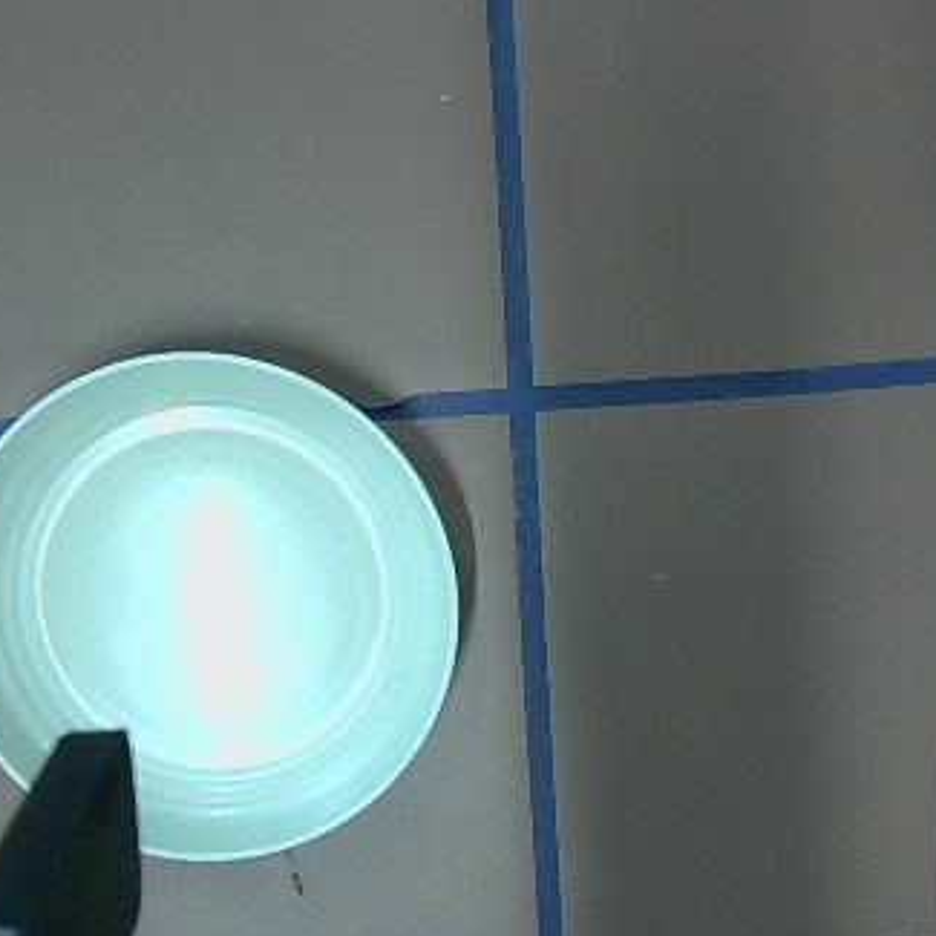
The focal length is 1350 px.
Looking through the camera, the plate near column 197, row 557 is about 52.6 centimeters away.
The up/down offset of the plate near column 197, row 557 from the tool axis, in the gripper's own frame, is 8.6 centimeters down.
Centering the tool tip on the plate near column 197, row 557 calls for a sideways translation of 11.5 centimeters to the left.
